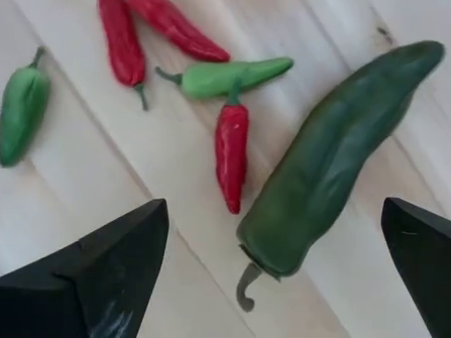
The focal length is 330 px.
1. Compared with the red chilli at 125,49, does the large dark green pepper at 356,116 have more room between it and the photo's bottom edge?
no
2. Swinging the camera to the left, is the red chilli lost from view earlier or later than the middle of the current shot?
later
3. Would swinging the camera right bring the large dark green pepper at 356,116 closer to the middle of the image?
yes
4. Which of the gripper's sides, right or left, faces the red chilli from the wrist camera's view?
left
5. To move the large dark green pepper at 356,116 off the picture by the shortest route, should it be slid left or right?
right
